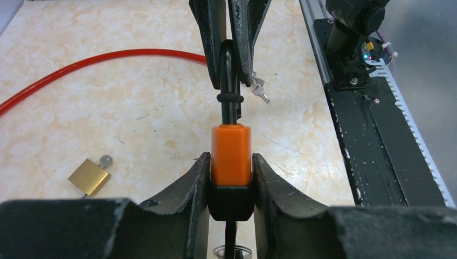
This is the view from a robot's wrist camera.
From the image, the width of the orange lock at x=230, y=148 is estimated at 1.8 centimetres.
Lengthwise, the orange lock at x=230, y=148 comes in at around 2.7 centimetres.
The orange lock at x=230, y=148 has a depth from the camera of 10.3 centimetres.
